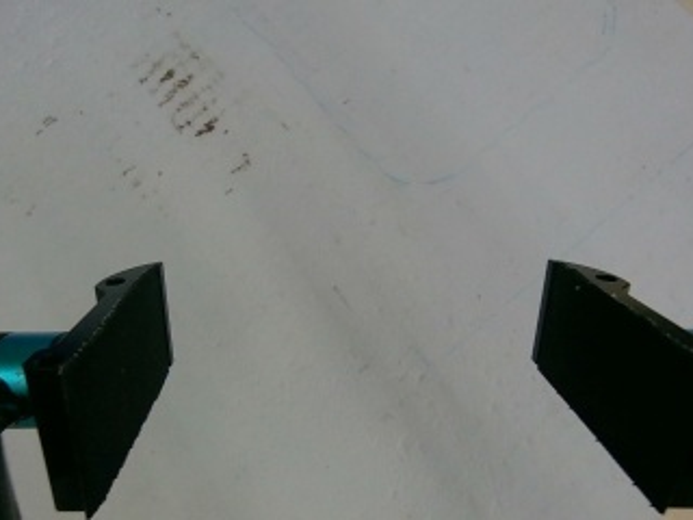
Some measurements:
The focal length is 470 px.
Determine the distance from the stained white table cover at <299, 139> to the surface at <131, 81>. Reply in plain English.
A string stretched from the stained white table cover at <299, 139> to the surface at <131, 81> would measure 11.6 cm.
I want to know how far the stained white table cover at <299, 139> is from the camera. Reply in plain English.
The stained white table cover at <299, 139> has a depth from the camera of 27.8 cm.
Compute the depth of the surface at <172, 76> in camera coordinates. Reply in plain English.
The camera is separated from the surface at <172, 76> by 28.6 cm.
